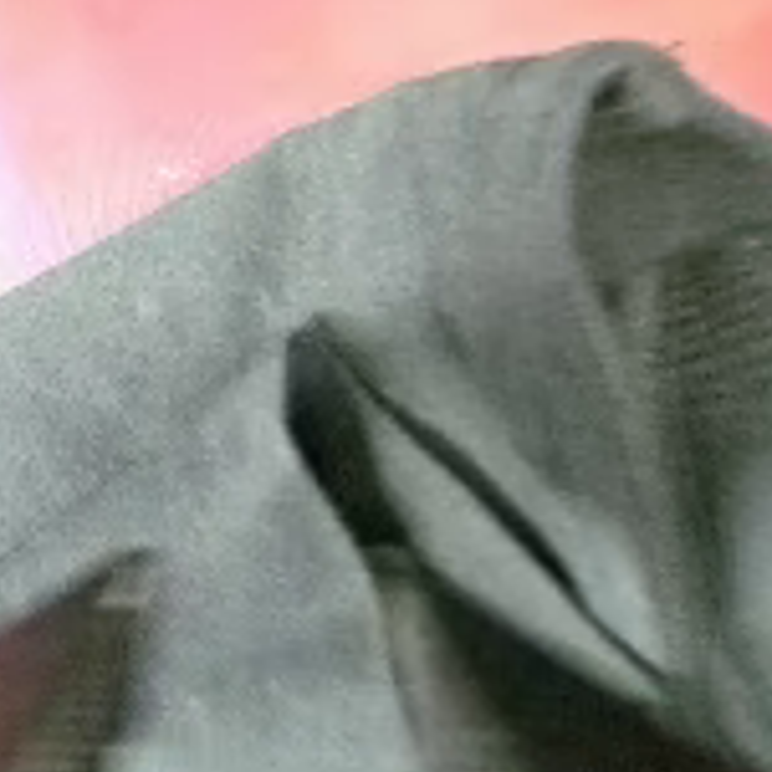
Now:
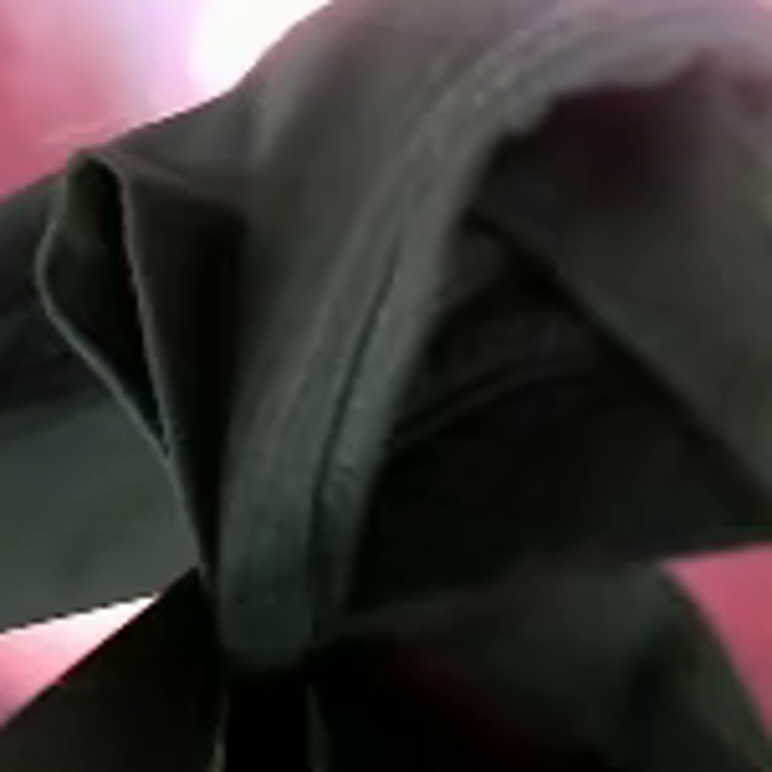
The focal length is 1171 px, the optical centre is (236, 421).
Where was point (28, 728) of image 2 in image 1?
on the gripper
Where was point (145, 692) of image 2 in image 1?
on the gripper
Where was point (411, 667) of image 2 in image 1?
on the gripper
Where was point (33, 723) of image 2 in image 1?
on the gripper
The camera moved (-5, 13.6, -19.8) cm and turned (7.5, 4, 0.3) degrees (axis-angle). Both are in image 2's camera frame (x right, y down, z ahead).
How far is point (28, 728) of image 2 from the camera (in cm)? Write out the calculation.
Match in image 1: it moves with the camera, so can't triangulate
Estimated depth ≈ 10.9 cm
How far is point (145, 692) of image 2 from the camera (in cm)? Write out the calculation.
Match in image 1: it moves with the camera, so can't triangulate
Estimated depth ≈ 11.5 cm
